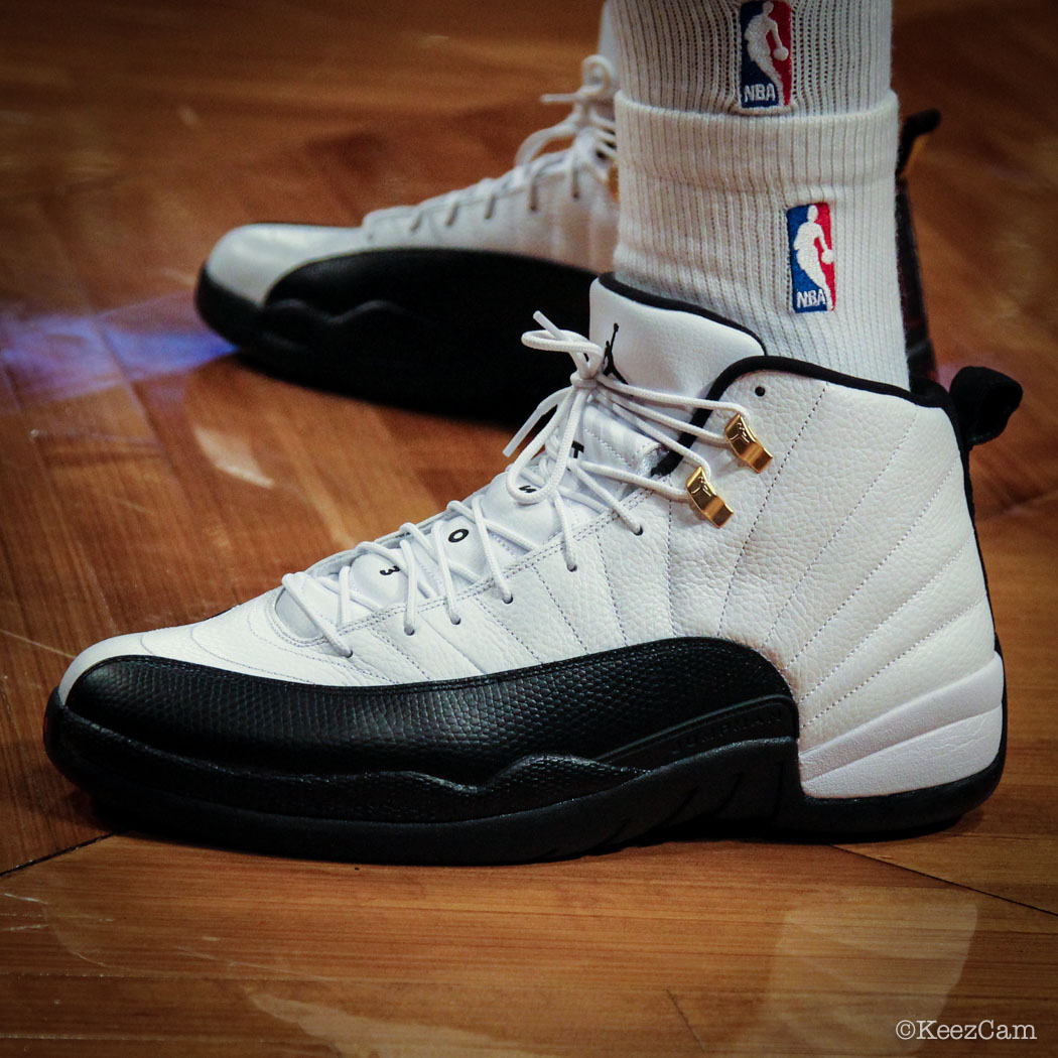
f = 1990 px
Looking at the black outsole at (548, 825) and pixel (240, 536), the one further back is pixel (240, 536).
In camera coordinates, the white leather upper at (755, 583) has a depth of 26 inches.
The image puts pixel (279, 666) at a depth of 27 inches.
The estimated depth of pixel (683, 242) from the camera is 26 inches.
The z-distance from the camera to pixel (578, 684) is 27 inches.
